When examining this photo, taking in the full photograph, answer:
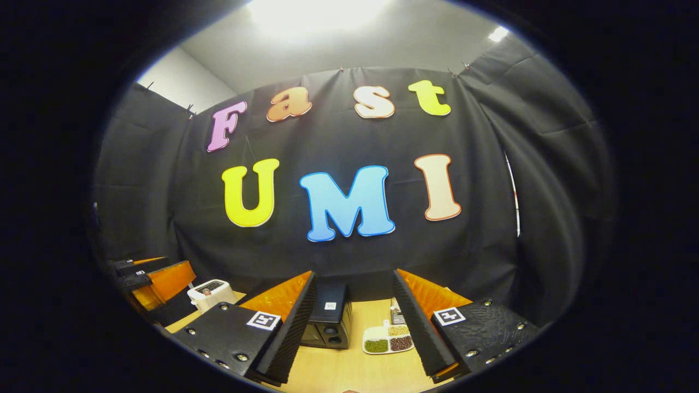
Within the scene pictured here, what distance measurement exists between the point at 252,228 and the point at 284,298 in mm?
665

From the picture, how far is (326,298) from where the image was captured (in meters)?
0.448

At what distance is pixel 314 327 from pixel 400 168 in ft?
2.170

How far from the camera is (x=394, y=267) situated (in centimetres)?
63.1

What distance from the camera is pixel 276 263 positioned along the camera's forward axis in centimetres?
64.5

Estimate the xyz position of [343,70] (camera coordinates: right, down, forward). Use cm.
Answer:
(-3.6, -81.0, 69.9)

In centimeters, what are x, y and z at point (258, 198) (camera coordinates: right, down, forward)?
(-37.6, -1.1, 64.5)

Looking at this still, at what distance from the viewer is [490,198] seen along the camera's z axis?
574 millimetres

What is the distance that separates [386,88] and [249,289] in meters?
1.286

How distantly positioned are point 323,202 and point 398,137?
415 mm

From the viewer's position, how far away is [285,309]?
0.078 meters

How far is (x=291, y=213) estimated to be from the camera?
645 mm

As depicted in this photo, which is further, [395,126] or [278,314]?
[395,126]

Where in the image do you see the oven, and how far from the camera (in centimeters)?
(328, 316), 35.3 centimeters

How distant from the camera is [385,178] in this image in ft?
2.077

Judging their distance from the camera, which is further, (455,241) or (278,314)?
(455,241)

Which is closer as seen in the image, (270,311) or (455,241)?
(270,311)

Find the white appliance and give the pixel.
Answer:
(211,293)

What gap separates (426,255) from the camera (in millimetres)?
621
